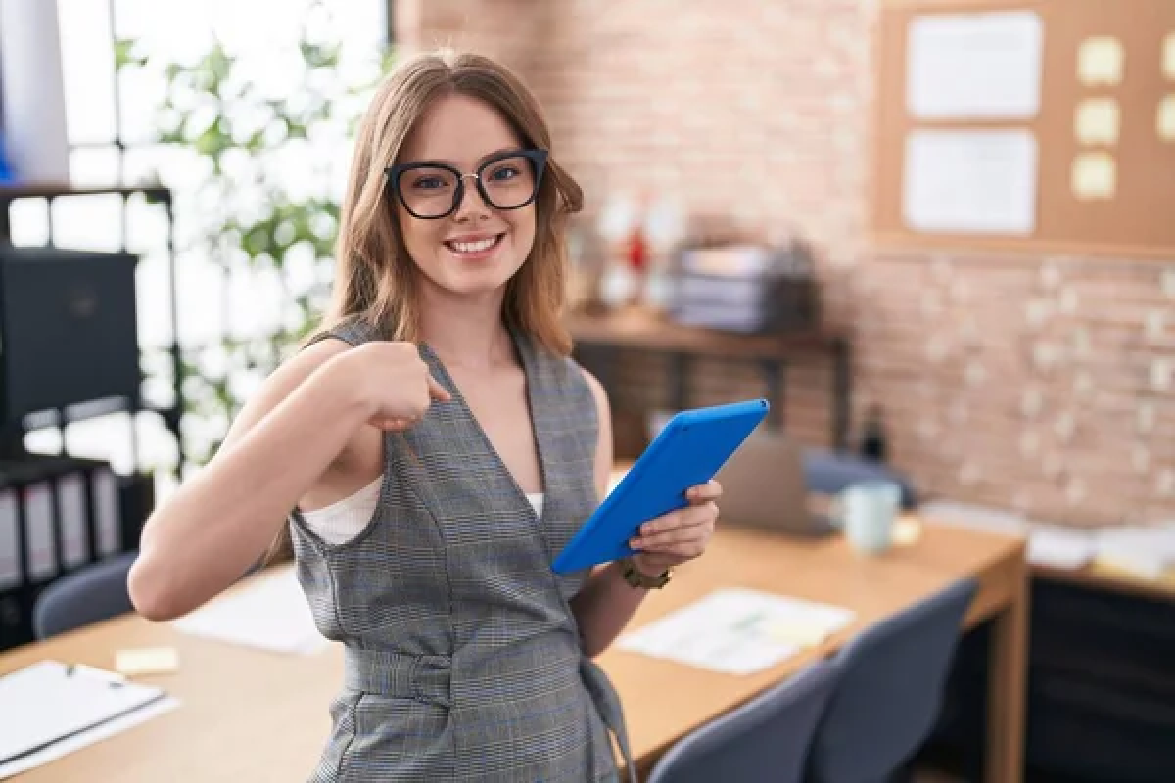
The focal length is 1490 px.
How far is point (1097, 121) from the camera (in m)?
4.410
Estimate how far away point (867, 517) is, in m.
3.203
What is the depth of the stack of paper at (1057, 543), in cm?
408.4
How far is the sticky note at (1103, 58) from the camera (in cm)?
437.5
